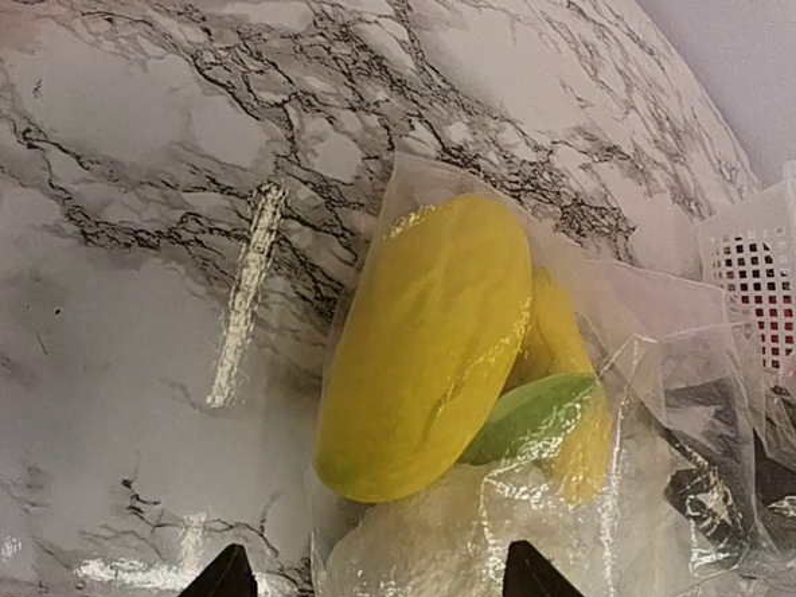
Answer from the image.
In the image, the sideways direction away from the cream-white food @ (460, 566) for the gripper is left.
Sliding the green leaf @ (527, 420) over to the cream-white food @ (460, 566) would move it in the image in this vertical direction: down.
In image terms, to be aligned with the gripper, the green leaf @ (527, 420) must travel to the left.
